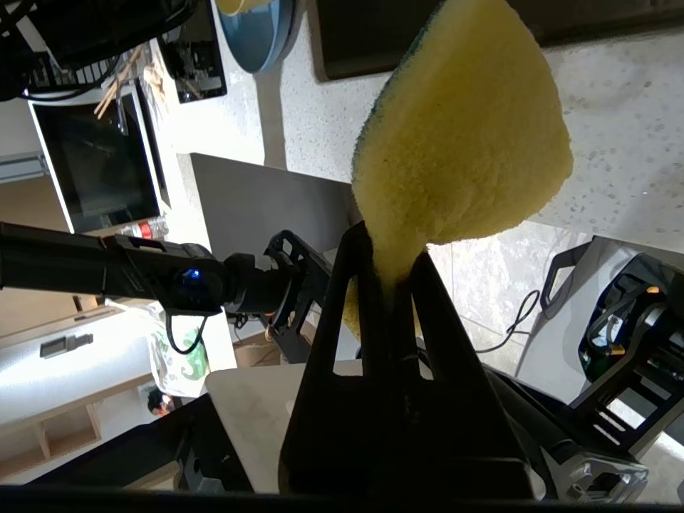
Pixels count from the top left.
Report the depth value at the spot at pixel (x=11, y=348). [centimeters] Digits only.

303.7

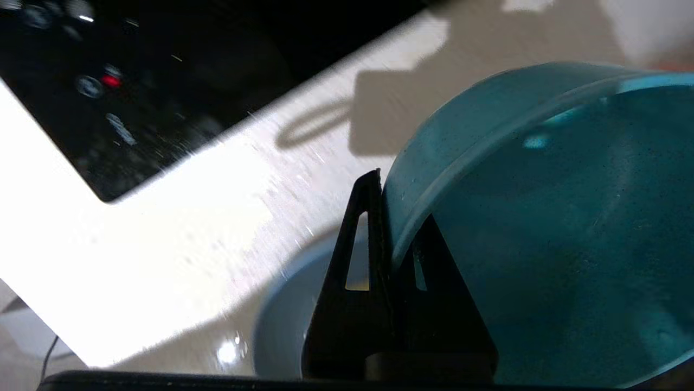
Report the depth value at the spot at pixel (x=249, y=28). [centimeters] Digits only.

24.7

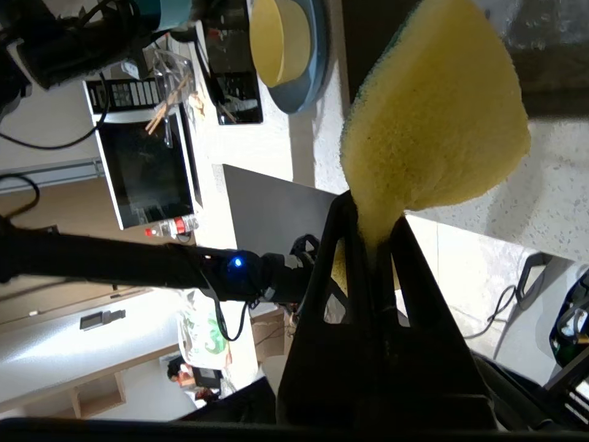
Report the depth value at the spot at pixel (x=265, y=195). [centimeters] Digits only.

135.3

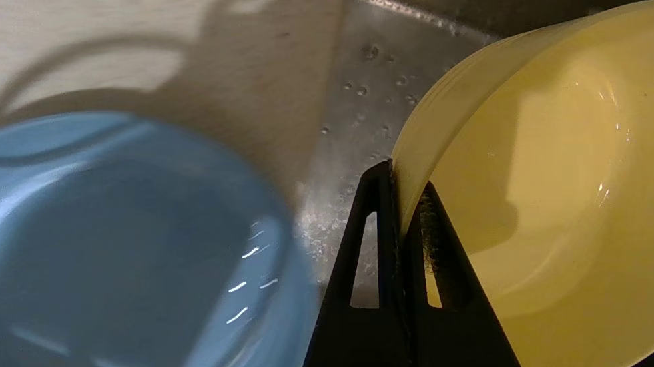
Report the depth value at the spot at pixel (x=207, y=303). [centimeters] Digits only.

25.5

